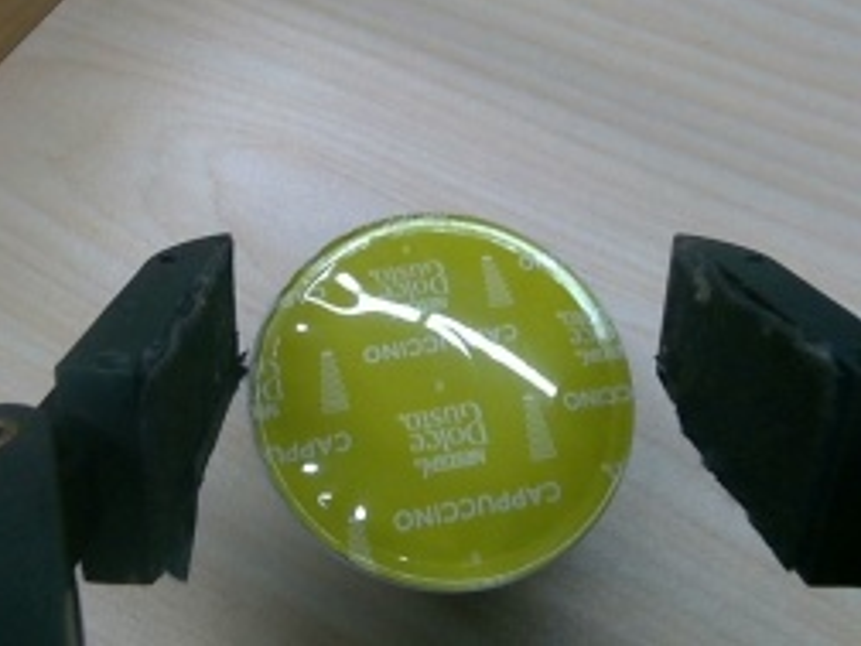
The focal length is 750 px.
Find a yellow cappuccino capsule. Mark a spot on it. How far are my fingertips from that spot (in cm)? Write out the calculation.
Where the fingertips would meet: pixel (443, 278), depth ≈ 11.2 cm
Yellow cappuccino capsule: pixel (442, 377), depth ≈ 8.5 cm
Forward = object depth − fingertip depth = 8.5 − 11.2 = -2.7 cm
Right of the fingertips ≈ -0.2 cm
Down from the fingertips ≈ 1.0 cm
Total distance = √(forward² + right² + down²) = √((-2.7)² + (-0.2)² + 1.0²) = 2.9 cm
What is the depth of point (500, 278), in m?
0.090
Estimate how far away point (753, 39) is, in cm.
18.7
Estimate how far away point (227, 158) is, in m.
0.161
